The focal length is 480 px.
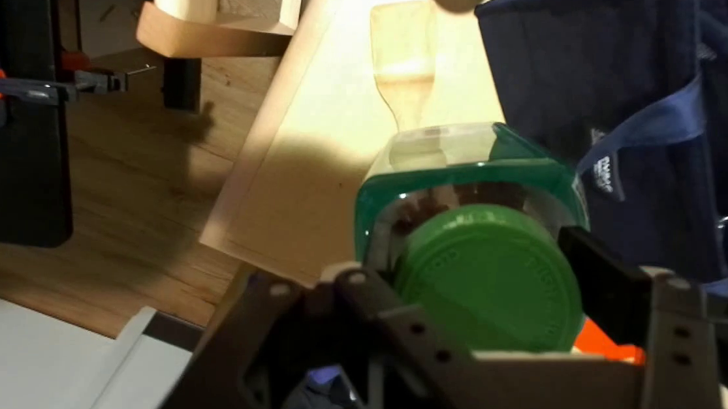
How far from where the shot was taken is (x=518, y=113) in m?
0.457

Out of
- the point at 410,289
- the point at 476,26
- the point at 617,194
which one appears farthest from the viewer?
the point at 476,26

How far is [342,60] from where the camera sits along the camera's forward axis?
461 mm

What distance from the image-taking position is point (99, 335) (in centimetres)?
152.1

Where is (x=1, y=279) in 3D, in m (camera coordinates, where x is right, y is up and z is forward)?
(-1.096, -0.227, 1.514)

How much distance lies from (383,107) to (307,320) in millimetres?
388

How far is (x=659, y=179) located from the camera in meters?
0.291

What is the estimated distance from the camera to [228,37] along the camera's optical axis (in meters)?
0.440

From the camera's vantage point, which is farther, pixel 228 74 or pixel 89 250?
pixel 89 250

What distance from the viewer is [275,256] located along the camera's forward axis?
1.783ft

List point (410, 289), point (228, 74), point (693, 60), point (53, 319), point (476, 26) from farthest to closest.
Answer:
point (53, 319)
point (228, 74)
point (476, 26)
point (693, 60)
point (410, 289)

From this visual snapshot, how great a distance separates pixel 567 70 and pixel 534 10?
0.054 m

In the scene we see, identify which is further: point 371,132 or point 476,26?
point 371,132

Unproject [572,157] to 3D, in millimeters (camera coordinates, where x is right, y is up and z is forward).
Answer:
(176, 40, 395)

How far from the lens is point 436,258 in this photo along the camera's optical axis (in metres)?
0.139

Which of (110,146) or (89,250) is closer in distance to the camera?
(110,146)

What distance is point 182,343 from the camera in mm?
1456

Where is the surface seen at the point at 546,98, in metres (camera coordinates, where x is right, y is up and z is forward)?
(0.153, 0.089, 0.391)

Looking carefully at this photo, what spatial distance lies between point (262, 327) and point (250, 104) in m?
1.269

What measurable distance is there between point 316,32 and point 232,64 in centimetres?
88.0

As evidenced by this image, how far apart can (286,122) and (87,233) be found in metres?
1.232

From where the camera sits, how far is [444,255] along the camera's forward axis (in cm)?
13.9
